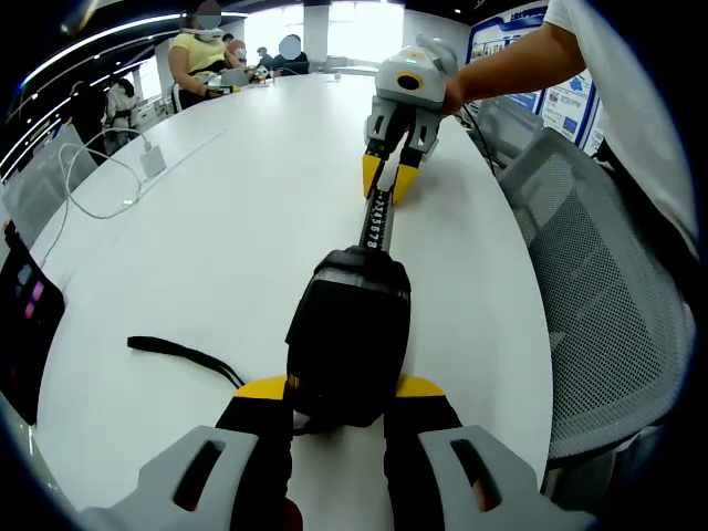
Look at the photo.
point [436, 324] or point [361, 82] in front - point [436, 324]
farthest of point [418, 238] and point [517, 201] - point [517, 201]
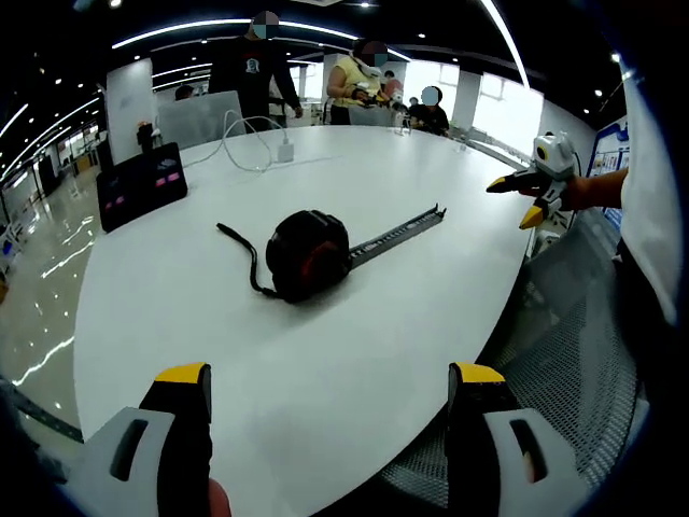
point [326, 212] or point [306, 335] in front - point [306, 335]
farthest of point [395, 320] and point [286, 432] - point [395, 320]
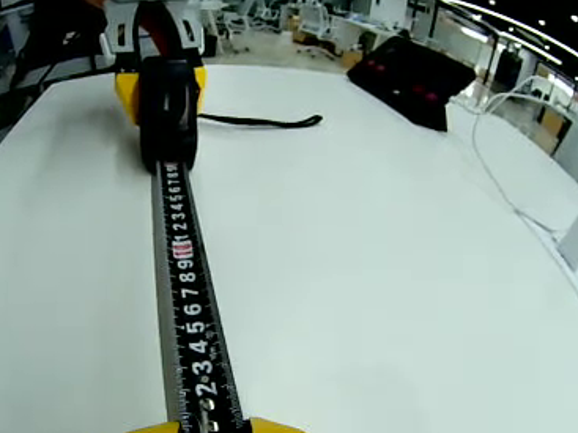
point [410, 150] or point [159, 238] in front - point [159, 238]
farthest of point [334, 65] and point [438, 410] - point [334, 65]
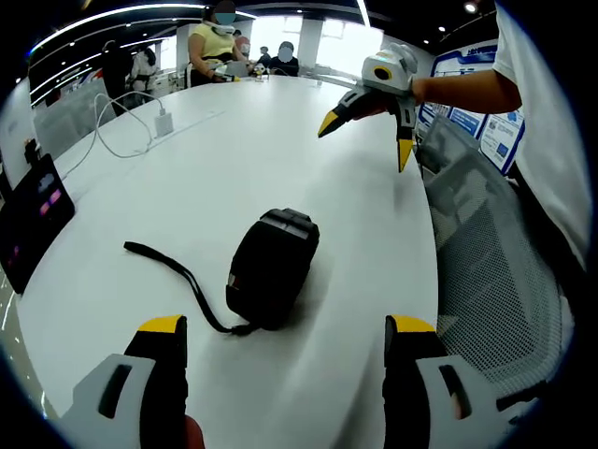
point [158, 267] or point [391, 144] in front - point [158, 267]
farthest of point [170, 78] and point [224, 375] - point [170, 78]
